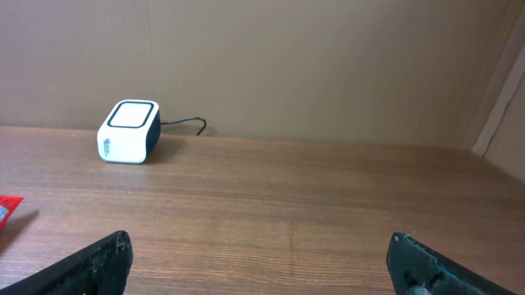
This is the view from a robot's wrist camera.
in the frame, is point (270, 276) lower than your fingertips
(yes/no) yes
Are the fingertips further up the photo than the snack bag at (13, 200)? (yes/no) no
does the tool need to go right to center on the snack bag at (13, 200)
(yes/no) no
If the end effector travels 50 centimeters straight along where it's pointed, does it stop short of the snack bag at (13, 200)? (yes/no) no
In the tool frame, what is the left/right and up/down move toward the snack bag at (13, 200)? left: 32.3 centimeters, down: 13.5 centimeters
